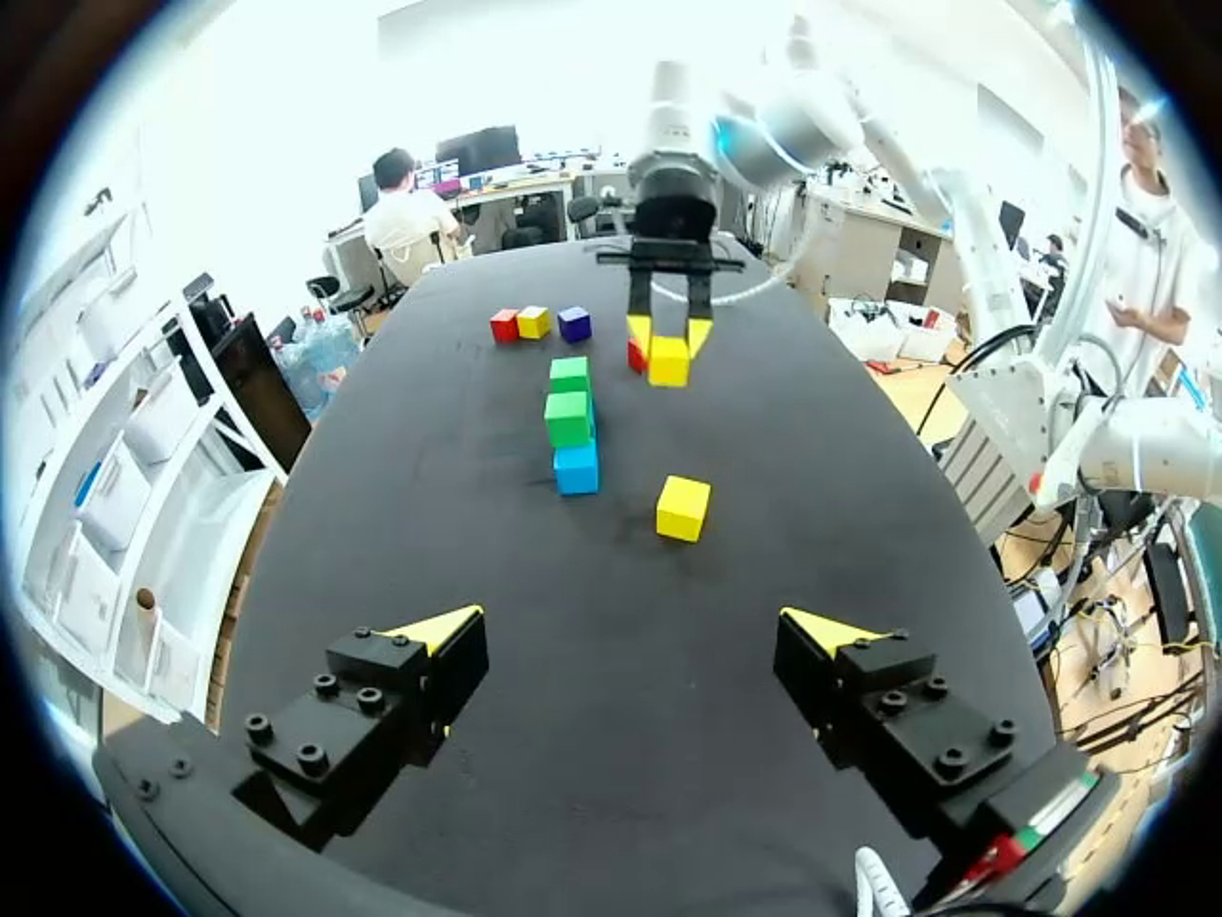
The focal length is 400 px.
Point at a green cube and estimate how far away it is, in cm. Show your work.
Location: (566, 415)
Edges: (568, 392), (568, 446)
Size in the image = 446 − 392 = 54 px
Actual size ≈ 4.1 cm
Depth = focal length × actual size ÷ size in the image = 400 × 4.1 ÷ 54 = 30.4 cm
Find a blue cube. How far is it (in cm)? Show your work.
Location: (575, 463)
Edges: (576, 446), (576, 493)
Size in the image = 493 − 446 = 47 px
Actual size ≈ 3.7 cm
Depth = focal length × actual size ÷ size in the image = 400 × 3.7 ÷ 47 = 31.5 cm
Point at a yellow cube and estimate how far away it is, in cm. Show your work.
Location: (684, 497)
Edges: (674, 538), (688, 480)
Size in the image = √((688 − 674)² + (538 − 480)²) = 60 px
Actual size ≈ 4.1 cm
Depth = focal length × actual size ÷ size in the image = 400 × 4.1 ÷ 60 = 27.3 cm
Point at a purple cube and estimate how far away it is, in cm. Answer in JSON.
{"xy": [575, 319], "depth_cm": 44.8}
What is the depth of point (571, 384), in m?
0.319
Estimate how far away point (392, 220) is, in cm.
153.1
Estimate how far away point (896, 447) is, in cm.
33.5
